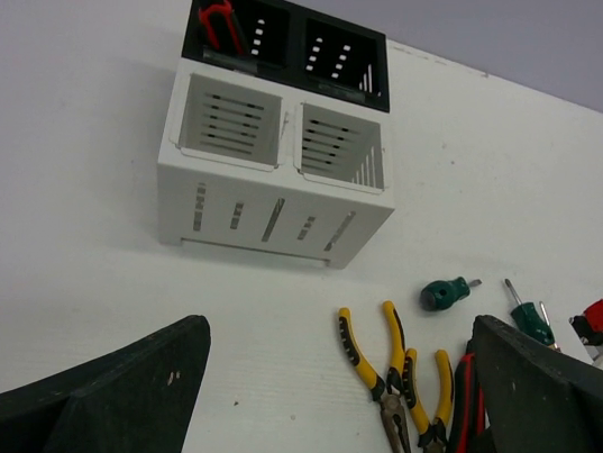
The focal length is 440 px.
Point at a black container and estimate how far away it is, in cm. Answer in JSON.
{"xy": [339, 56], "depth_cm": 45.4}
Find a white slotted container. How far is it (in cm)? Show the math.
Position in the image: (272, 168)
Edge pixels: (160, 147), (393, 196)
Size in pixels = √((393 − 160)² + (196 − 147)²) = 238 px
Actual size ≈ 18.1 cm
Distance from the camera = focal length × actual size / size in pixels = 440 × 18.1 / 238 = 33.5 cm
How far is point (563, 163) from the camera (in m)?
0.694
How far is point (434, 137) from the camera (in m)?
0.607
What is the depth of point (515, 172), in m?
0.642
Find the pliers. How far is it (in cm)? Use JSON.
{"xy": [387, 393], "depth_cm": 42.9}
